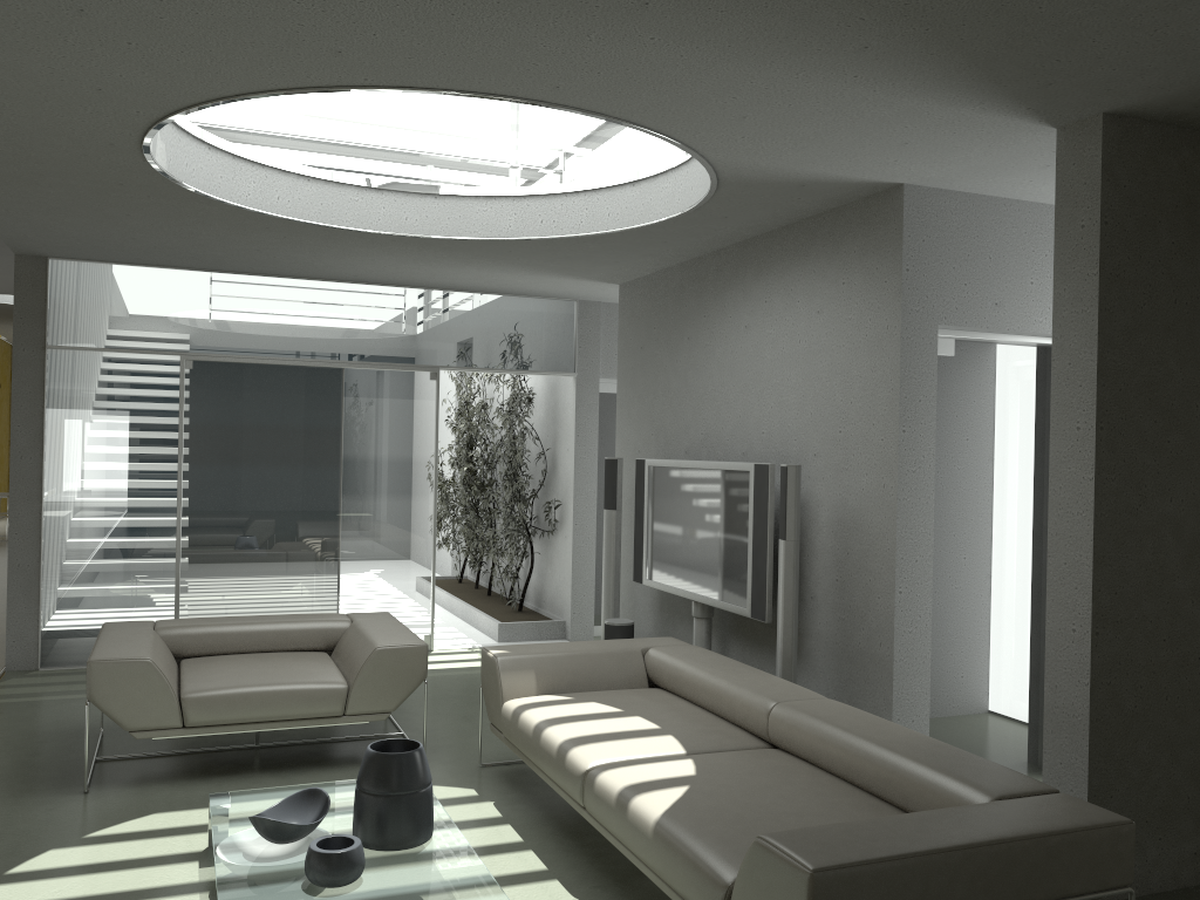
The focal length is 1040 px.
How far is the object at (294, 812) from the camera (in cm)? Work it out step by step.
Edge pixels: (260, 835), (329, 798)
Actual size ~ 26.1 cm
Size in pixels = sqrt((329 - 260)**2 + (835 - 798)**2) = 78 px
Distance = focal length * actual size / size in pixels = 1040 * 26.1 / 78 = 348.0 cm
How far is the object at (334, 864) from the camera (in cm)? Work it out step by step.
Edge pixels: (305, 861), (365, 861)
Actual size ~ 18.2 cm
Size in pixels = 365 - 305 = 60 px
Distance = focal length * actual size / size in pixels = 1040 * 18.2 / 60 = 315.5 cm
